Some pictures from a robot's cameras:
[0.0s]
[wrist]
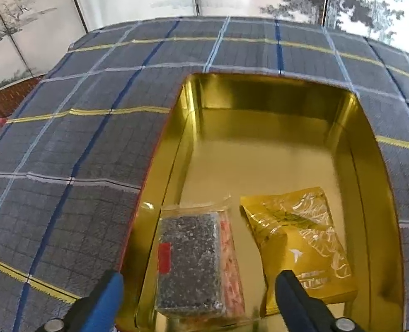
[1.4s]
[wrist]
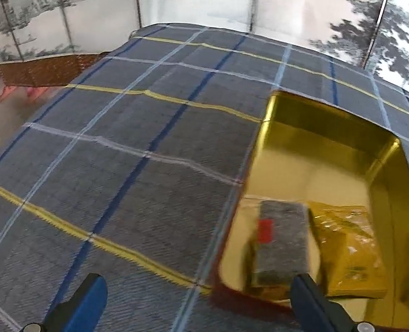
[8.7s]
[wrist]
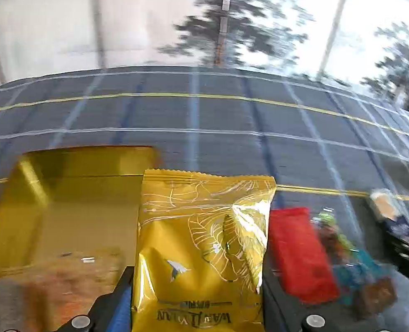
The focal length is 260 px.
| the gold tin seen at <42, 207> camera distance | 0.257 metres |
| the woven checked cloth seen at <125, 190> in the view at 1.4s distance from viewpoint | 0.241 metres |
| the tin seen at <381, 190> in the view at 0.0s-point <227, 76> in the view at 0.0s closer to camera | the tin seen at <381, 190> in the view at 0.0s |
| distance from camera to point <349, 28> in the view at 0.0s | 0.800 metres |
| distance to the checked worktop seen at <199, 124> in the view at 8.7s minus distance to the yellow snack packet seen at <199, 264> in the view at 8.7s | 0.292 metres |
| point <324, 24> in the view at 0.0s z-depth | 0.818 metres |
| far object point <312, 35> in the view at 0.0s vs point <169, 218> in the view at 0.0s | point <312, 35> in the view at 0.0s |
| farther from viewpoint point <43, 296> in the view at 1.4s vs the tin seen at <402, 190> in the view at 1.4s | the tin seen at <402, 190> in the view at 1.4s |
